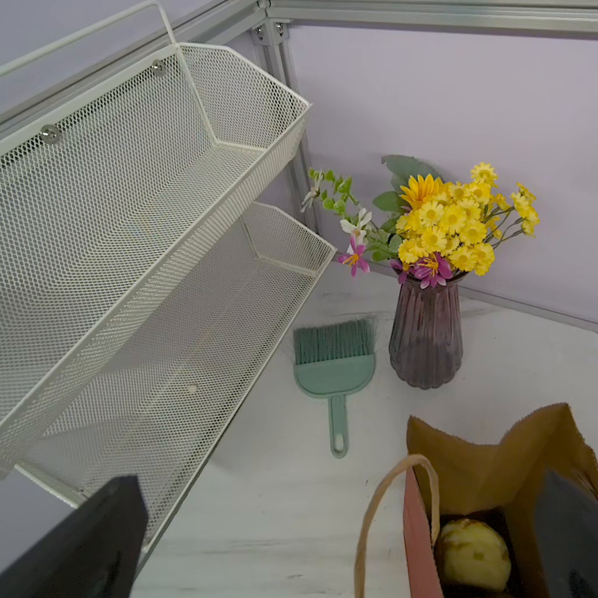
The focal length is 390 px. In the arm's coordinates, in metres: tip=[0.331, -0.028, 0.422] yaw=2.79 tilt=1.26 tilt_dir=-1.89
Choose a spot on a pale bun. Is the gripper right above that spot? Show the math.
Pale bun: pixel (474, 552)
Going straight down, the gripper lands: below the picture
Gap right in the picture ≈ 0.083 m
Gap up in the picture ≈ 0.056 m
Picture right, in the arm's axes = (cos(yaw), sin(yaw)) = (cos(2.79), sin(2.79)) = (-0.939, 0.344)
Picture up, in the arm's axes = (-sin(yaw), cos(yaw)) = (-0.344, -0.939)
Move = gap right × picture right + gap up × picture up = 0.083 × (-0.939, 0.344) + 0.056 × (-0.344, -0.939) = (-0.097, -0.024) m
Target = tip + move = (0.331, -0.028) + (-0.097, -0.024) = (0.234, -0.052) m
Length of the move = √((-0.097)² + (-0.024)²) = 0.100 m
Lined up (within 0.02 m)? 0.100 ≥ 0.02, so no
